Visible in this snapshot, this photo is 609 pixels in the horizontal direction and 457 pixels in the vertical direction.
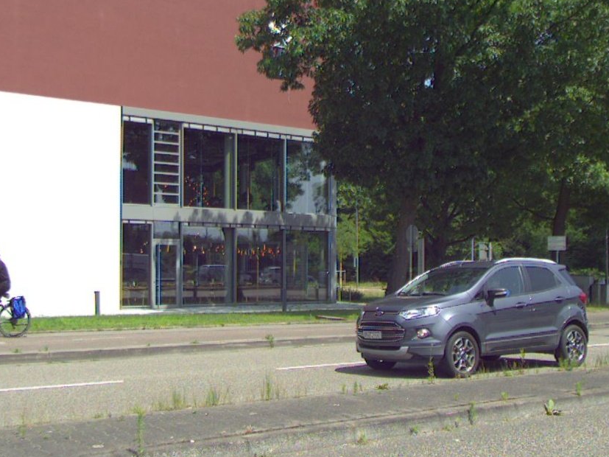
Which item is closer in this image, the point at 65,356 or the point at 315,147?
the point at 65,356

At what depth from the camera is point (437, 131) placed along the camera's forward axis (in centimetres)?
2306

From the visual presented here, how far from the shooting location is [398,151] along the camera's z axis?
2510 cm

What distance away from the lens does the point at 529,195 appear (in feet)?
147

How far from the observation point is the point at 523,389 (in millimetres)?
7526

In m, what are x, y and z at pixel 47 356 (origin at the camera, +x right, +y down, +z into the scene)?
(-4.66, 2.22, 12.65)

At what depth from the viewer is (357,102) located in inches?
1014

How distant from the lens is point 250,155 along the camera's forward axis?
34.0m

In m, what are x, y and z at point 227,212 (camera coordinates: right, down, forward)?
(-3.12, -0.60, 28.76)

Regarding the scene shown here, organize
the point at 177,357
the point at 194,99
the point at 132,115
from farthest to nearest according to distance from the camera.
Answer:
the point at 194,99 → the point at 132,115 → the point at 177,357

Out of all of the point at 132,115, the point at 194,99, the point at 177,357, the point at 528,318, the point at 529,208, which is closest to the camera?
the point at 528,318

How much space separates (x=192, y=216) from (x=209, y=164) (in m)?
6.03

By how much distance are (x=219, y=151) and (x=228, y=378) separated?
82.0 ft

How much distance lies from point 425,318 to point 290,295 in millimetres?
19727

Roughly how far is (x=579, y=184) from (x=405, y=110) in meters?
17.3

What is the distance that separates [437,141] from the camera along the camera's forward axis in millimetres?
22937

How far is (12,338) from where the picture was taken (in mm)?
13738

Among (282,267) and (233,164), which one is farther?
(282,267)

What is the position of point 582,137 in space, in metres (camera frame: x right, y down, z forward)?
(9.79, -3.10, 27.25)

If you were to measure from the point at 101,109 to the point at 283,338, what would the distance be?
13.4m

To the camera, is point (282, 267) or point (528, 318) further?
point (282, 267)

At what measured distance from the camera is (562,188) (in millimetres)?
42087

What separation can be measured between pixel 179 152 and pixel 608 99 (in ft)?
59.6
